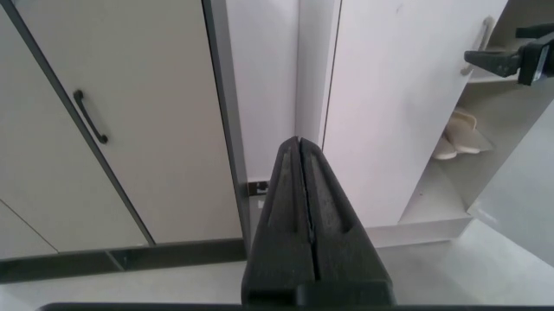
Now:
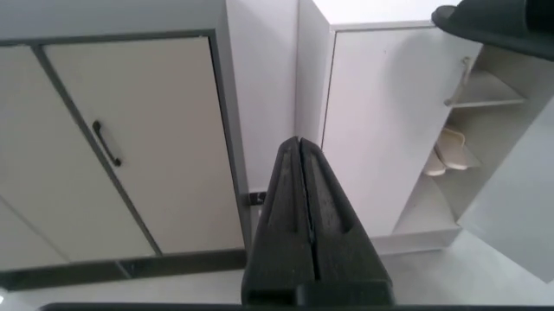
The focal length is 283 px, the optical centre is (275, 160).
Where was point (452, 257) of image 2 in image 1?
[461, 249]
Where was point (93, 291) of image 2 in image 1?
[84, 284]
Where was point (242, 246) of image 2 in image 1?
[241, 237]
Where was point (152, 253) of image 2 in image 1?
[145, 243]
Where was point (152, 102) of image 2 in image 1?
[140, 69]
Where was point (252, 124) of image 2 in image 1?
[251, 108]
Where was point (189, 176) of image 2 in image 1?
[182, 157]
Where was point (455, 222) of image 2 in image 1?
[465, 211]
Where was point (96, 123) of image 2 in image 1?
[78, 93]
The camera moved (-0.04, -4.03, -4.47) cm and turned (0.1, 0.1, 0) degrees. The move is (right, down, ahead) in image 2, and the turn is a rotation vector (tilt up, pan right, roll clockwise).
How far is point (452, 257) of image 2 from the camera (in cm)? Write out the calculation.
Same point in image 1: (461, 249)
Lens distortion: small
Corrected for the turn = (461, 249) rotated by (-0.1, -0.1, 0) degrees = (460, 249)
Shift in x = 460 - 452 = 8 px, too small to triangulate
Depth ≈ 93.8 cm
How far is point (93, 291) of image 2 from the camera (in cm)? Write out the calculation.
Same point in image 1: (84, 284)
Lens distortion: small
Corrected for the turn = (84, 284) rotated by (-0.1, -0.1, 0) degrees = (83, 285)
Shift in x = 83 - 93 = -10 px
Pixels from centre = 83 - 275 = -192 px
Depth = (focal length * move right - pixels from centre * move ahead) / shift = (283 * (-0.04) - (-192) * (-4.47)) / (-10) = (-11.32 - 858.24) / (-10) = -869.56 / (-10) = 87.0 cm
